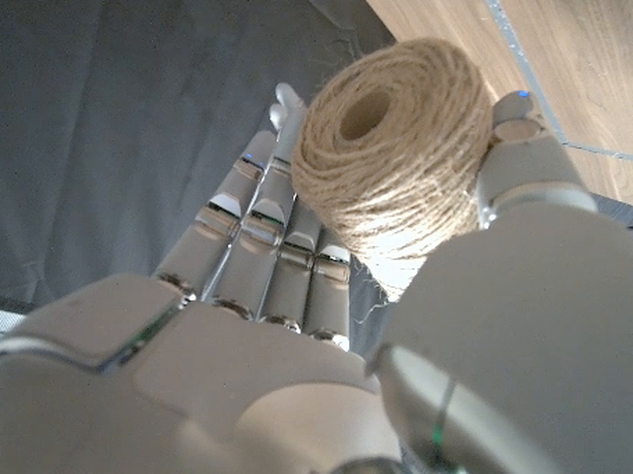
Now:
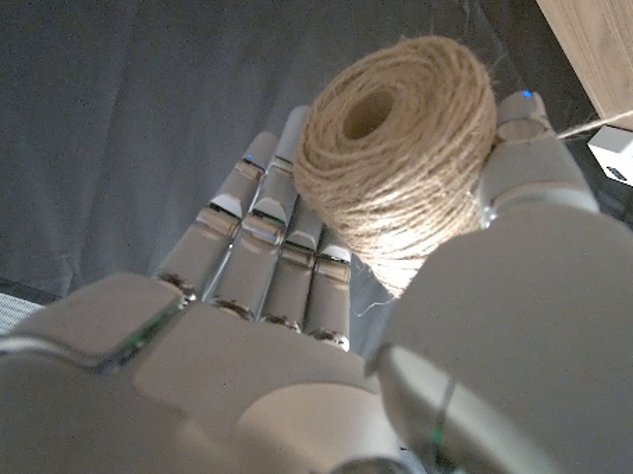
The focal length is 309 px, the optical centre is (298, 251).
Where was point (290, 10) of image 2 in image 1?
[216, 56]
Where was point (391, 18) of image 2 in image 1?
[295, 62]
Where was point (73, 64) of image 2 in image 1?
[37, 100]
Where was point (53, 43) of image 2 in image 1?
[19, 83]
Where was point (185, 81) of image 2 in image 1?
[134, 111]
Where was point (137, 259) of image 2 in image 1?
[97, 262]
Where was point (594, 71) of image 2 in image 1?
hidden
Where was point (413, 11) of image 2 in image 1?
[311, 57]
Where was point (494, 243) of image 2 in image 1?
on the gripper
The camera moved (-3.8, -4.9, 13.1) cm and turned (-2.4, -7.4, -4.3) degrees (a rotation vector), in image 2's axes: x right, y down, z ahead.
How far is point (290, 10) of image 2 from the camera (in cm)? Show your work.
Same point in image 1: (216, 56)
Lens distortion: small, but non-square pixels can throw off triangulation
Estimated depth ≈ 42.4 cm
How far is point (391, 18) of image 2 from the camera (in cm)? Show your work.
Same point in image 1: (295, 62)
Lens distortion: small, but non-square pixels can throw off triangulation
Estimated depth ≈ 45.0 cm
